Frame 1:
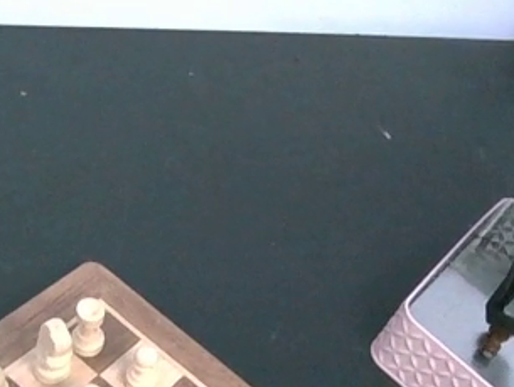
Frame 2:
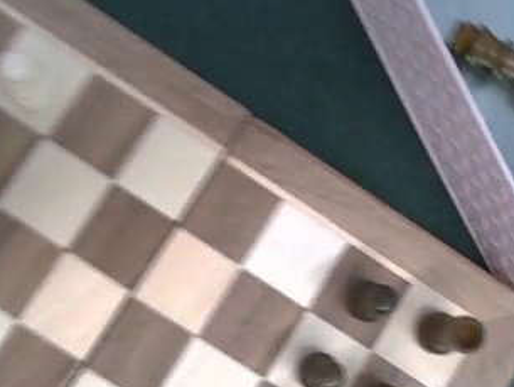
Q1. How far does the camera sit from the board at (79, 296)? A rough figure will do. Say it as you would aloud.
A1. twenty-four centimetres

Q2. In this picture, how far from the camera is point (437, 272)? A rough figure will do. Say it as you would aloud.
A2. twenty-six centimetres

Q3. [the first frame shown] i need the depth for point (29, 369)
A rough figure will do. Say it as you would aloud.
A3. thirty-two centimetres

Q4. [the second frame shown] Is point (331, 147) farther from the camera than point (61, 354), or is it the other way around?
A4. point (331, 147)

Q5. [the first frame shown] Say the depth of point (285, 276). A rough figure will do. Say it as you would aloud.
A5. forty-four centimetres

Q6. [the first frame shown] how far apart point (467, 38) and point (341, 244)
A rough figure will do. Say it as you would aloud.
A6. forty-four centimetres

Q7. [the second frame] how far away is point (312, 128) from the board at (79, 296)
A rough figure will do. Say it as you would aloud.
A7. twelve centimetres

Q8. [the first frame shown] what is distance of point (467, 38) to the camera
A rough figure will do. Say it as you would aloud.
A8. eighty-one centimetres

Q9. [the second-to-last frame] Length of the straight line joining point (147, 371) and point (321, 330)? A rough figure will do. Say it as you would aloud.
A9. fourteen centimetres

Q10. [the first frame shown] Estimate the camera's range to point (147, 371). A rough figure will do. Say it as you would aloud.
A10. thirty-one centimetres

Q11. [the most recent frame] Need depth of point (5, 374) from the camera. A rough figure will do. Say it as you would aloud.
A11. twenty-three centimetres

